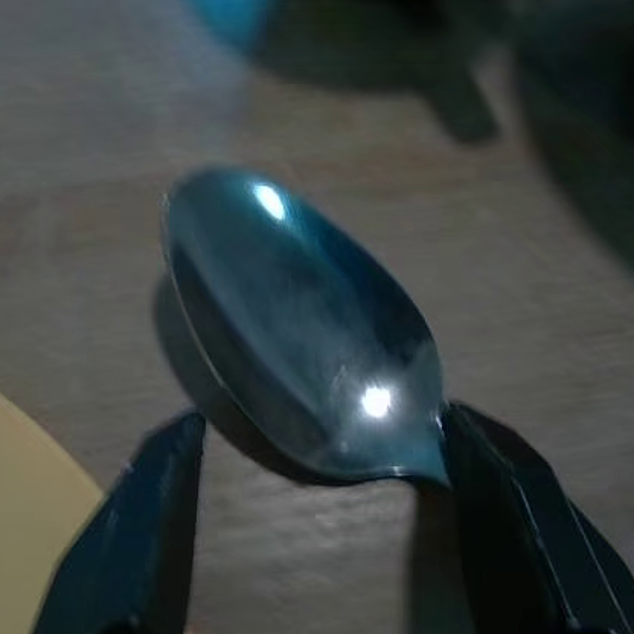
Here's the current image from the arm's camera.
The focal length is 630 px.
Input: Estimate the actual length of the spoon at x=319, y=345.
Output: Somewhere around 6.6 cm.
